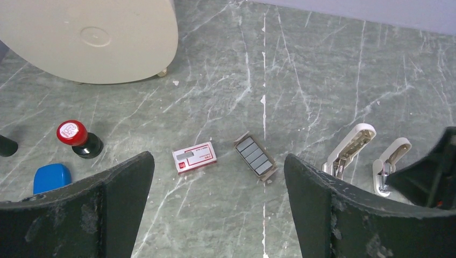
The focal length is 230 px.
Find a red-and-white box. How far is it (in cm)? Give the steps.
Pixel: (193, 157)
Edges: (175, 163), (213, 150)
Size in pixels = √((213 − 175)² + (163 − 150)²) = 40 px
Real size ≈ 6.7 cm
Depth = focal length × real size ÷ size in pixels = 230 × 6.7 ÷ 40 = 38.5 cm
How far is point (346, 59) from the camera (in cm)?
54.6
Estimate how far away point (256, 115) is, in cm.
45.6
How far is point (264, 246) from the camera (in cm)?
36.6
